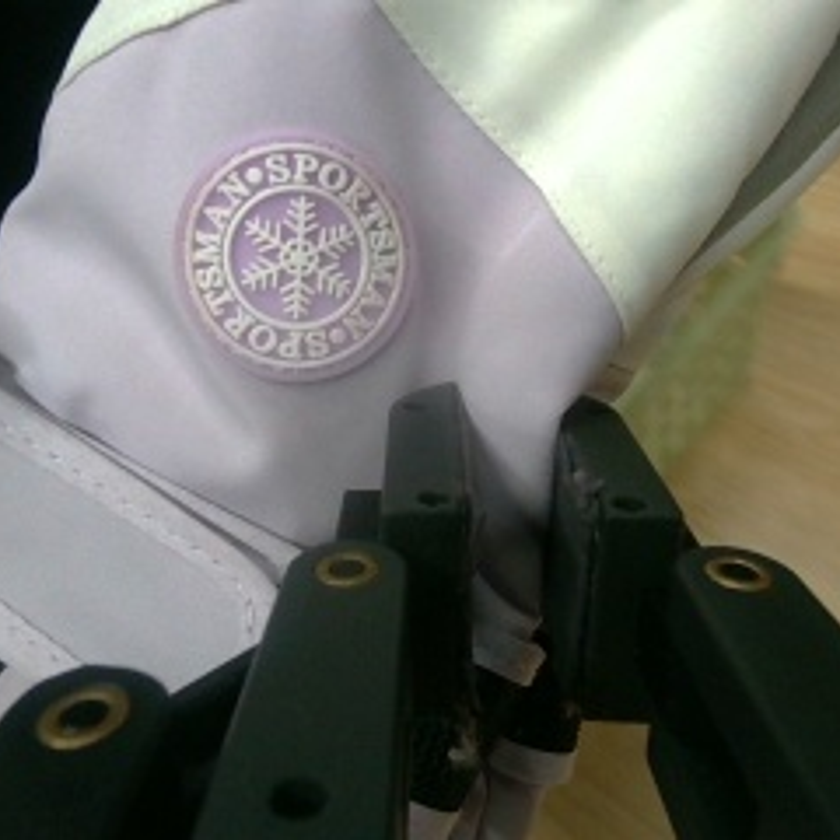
[request] Please work out how wide the round embossed badge located at (292, 243) is. (in inches)
[reply] 1 inch
[request] What's the depth of the round embossed badge located at (292, 243) in this frame (inches)?
[reply] 4 inches
